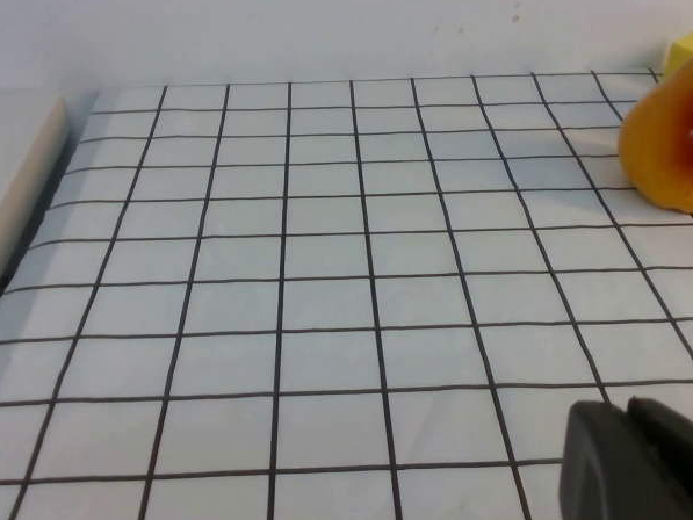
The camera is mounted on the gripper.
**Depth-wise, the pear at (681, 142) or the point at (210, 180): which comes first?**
Should be the pear at (681, 142).

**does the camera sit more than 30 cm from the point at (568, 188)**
yes

